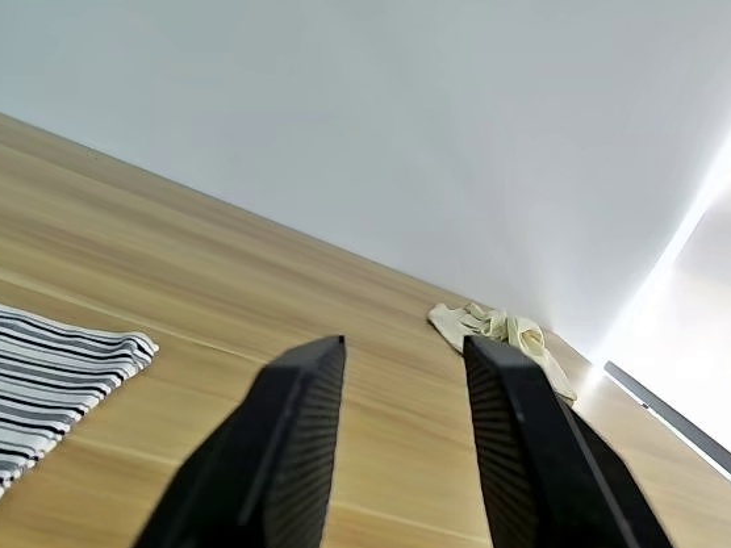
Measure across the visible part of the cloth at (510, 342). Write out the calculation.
Physical size ~ 22.2 cm
Opposite edges: (432, 307), (559, 365)
Apparent size = sqrt((559 - 432)**2 + (365 - 307)**2) = 140 px
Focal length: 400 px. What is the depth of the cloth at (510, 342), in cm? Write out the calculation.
Depth = focal length * physical size / apparent size = 400 * 22.2 / 140 = 63.4 cm
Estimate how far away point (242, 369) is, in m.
0.30
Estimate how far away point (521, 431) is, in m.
0.06
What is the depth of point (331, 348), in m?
0.08
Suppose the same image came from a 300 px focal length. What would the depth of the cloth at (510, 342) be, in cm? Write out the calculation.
Depth = focal length * physical size / apparent size = 300 * 22.2 / 140 = 47.6 cm
